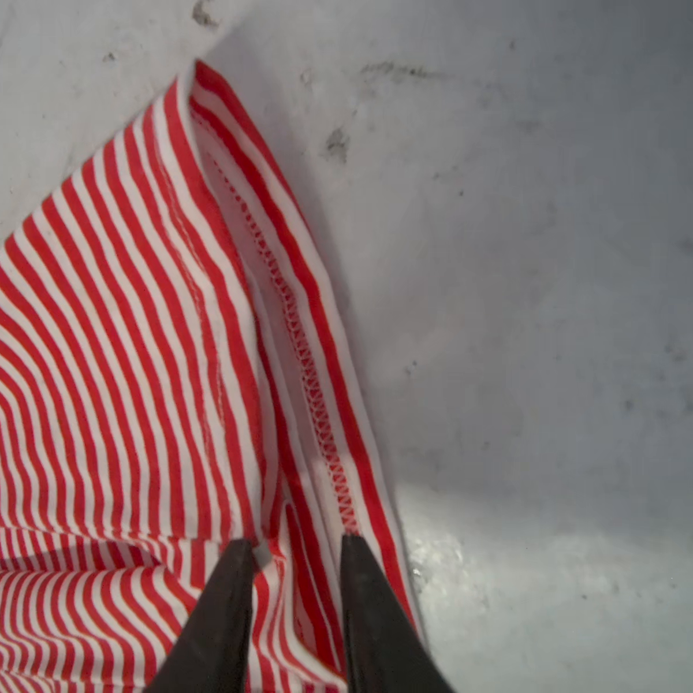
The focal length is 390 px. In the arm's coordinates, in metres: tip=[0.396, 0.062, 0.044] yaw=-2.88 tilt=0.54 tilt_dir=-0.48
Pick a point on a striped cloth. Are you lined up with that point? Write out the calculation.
Striped cloth: at (11, 468)
Spot straight below the gripper: (315, 515)
Offset right in the picture ≈ -0.132 m
Offset up in the picture ≈ -0.008 m (as if seen from straight overhead; perspective puts the point's pixel above the landing spot)
Picture right, in the arm's axes = (cos(yaw), sin(yaw)) = (cos(-2.88), sin(-2.88)) = (-0.966, -0.259)
Picture up, in the arm's axes = (-sin(yaw), cos(yaw)) = (0.259, -0.966)
Move = offset right × picture right + offset up × picture up = -0.132 × (-0.966, -0.259) + (-0.008) × (0.259, -0.966) = (0.125, 0.042) m
New position = tip + move = (0.396, 0.062) + (0.125, 0.042) = (0.521, 0.104) m
Distance to move = √(0.125² + 0.042²) = 0.132 m
Lined up (within 0.02 m)? 0.132 ≥ 0.02, so no
